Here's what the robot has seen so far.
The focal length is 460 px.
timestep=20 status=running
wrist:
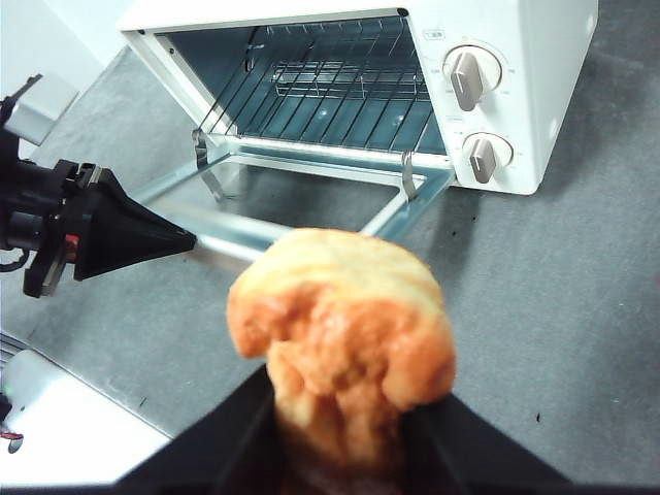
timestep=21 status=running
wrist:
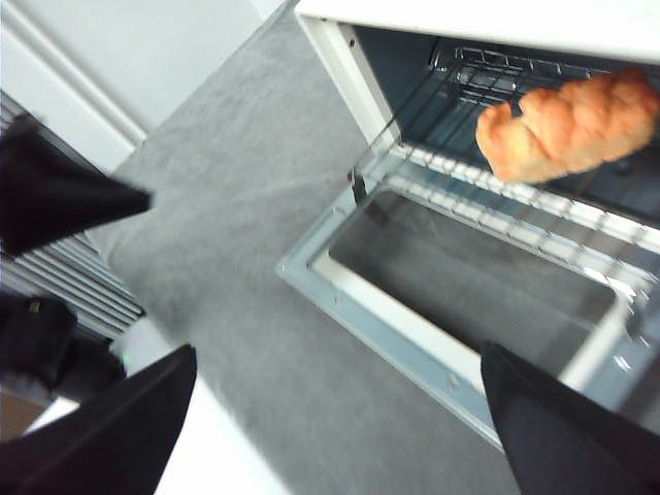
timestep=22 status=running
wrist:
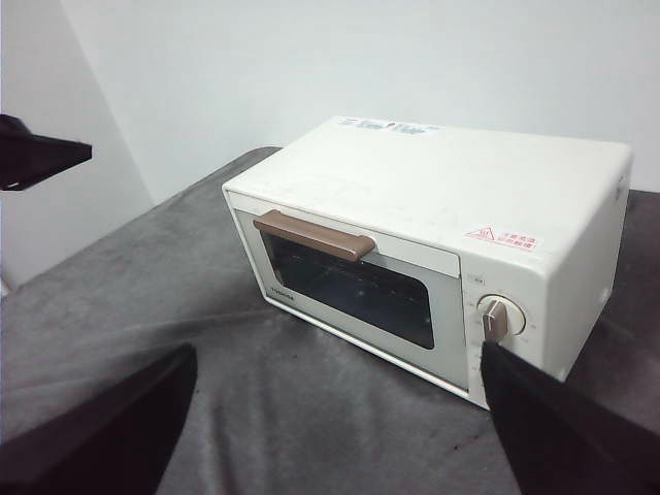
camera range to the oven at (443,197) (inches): 15.7
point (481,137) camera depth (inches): 18.9
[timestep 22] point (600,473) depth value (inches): 3.0
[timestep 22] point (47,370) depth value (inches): 24.6
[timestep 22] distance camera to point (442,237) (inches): 13.8
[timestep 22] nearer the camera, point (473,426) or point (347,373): point (473,426)
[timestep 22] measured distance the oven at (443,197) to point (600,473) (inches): 13.3
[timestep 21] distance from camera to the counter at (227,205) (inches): 23.5
